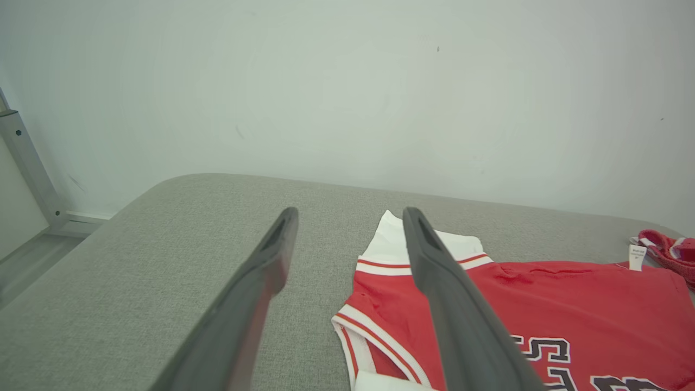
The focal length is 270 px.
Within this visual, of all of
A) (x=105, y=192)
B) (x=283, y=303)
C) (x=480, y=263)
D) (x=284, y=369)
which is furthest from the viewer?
(x=105, y=192)

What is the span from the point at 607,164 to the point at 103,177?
122.8 centimetres

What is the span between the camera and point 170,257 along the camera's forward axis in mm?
280

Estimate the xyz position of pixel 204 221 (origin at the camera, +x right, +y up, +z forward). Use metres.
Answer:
(-0.180, -0.042, 0.336)

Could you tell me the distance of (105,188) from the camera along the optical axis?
0.649 metres

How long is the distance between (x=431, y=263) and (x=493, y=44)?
1.872 feet

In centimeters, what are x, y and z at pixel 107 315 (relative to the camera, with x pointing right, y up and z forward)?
(-20.7, -11.1, 22.1)

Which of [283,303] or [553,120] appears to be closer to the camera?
[283,303]

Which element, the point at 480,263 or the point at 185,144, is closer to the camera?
the point at 480,263

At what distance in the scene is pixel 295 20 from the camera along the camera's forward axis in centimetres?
47.6

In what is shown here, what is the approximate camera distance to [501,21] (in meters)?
0.471

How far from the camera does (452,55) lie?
1.641 ft

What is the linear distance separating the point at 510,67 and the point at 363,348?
0.567m

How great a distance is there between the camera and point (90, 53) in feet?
1.646

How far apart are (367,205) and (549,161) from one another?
1.622 ft

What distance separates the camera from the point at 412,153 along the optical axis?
597mm

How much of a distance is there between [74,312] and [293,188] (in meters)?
0.286

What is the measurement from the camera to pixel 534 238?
14.82 inches

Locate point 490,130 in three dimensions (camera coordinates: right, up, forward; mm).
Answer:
(317, 126, 569)

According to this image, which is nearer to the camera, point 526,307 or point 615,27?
point 526,307

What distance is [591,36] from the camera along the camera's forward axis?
0.478 meters

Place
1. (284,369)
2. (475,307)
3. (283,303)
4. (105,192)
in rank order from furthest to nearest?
(105,192) → (283,303) → (284,369) → (475,307)
